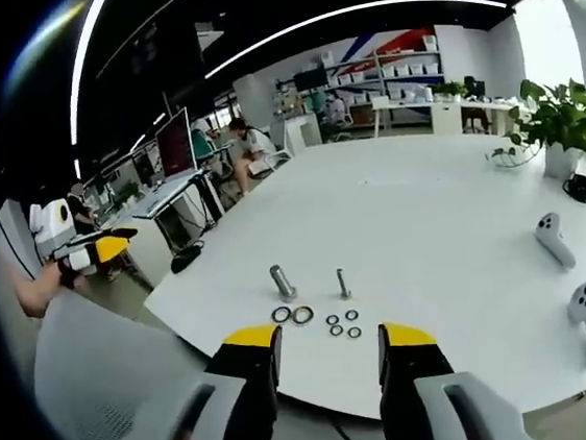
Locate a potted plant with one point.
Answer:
[561,124]

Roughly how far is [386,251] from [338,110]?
4.700m

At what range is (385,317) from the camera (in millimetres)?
267

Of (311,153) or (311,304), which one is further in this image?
(311,153)

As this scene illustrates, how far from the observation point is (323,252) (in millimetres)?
436

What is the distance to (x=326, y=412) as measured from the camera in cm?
18.4

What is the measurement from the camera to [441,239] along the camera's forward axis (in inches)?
13.64

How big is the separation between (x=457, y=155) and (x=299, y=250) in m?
0.689

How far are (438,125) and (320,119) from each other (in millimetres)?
2568

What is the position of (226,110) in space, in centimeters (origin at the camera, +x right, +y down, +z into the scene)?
(-184.0, -292.1, 519.2)

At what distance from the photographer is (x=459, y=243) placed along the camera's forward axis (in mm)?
318

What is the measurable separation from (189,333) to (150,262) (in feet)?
6.403

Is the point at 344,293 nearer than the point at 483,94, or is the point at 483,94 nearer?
the point at 344,293

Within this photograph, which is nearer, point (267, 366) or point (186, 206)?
point (267, 366)

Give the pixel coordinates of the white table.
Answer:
[439,219]

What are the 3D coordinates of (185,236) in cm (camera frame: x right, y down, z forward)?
(-131.7, 18.1, 244.4)

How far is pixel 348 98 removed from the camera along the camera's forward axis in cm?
504.7

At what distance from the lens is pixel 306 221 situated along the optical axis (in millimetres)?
561

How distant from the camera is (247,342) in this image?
0.083m
